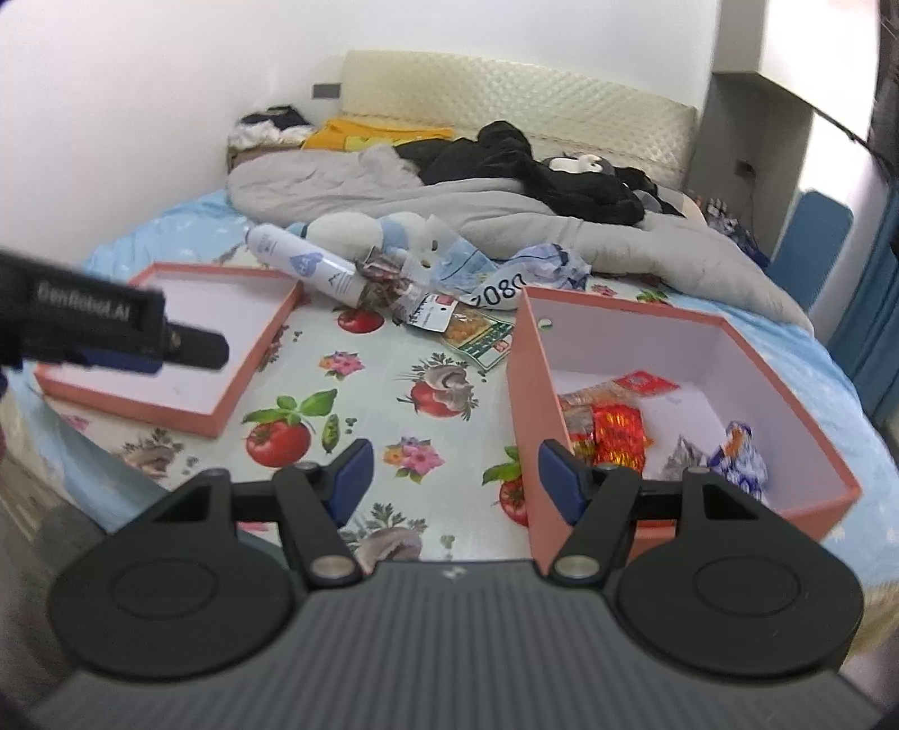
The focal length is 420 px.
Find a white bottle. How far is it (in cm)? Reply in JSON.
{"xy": [306, 261], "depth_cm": 58.3}
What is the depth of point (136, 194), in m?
1.19
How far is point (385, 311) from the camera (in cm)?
62.7
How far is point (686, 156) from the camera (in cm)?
175.2
